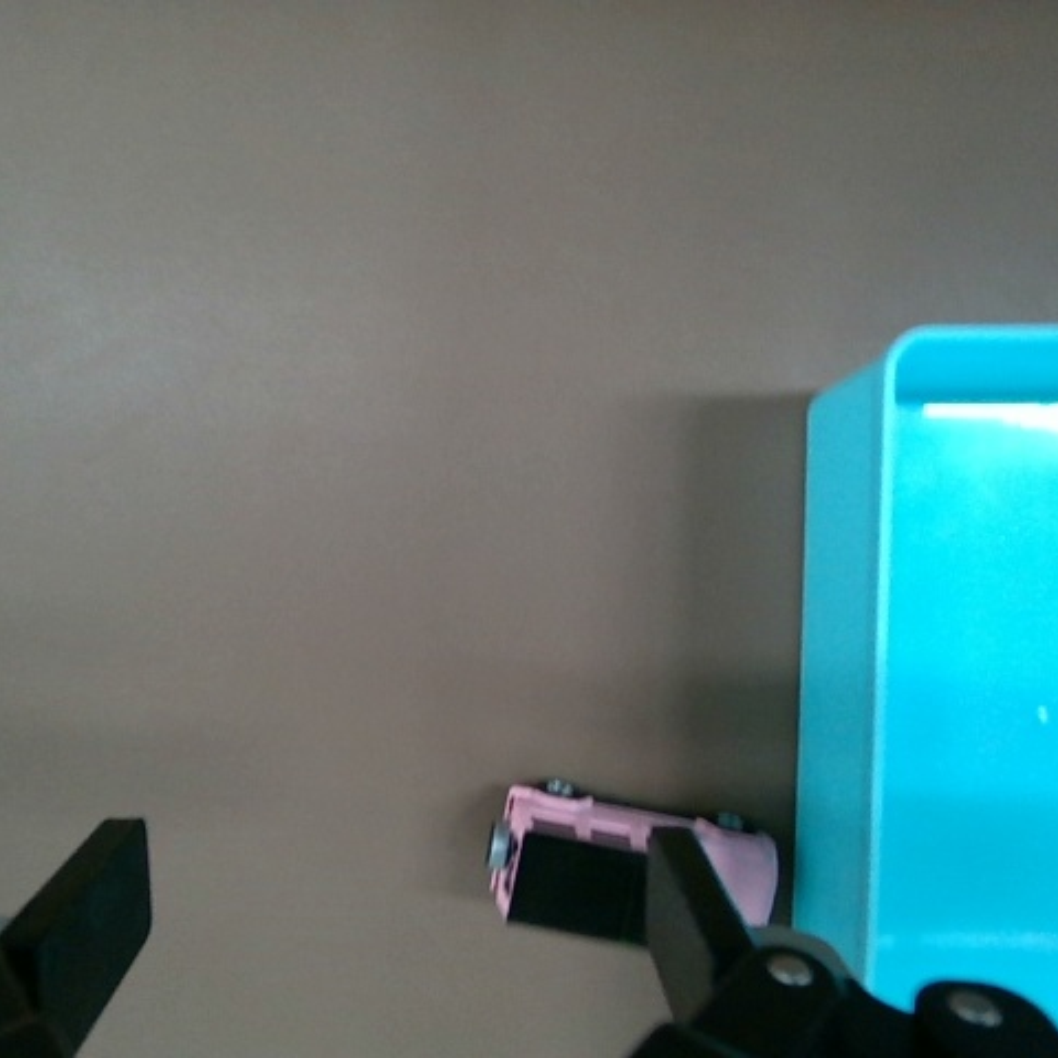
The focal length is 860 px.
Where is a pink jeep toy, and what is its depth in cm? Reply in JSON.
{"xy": [567, 860], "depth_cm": 34.8}
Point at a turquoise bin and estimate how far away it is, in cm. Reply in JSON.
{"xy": [981, 673], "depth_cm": 38.7}
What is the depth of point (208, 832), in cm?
40.5
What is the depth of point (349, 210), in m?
0.390
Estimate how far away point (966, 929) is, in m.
0.392
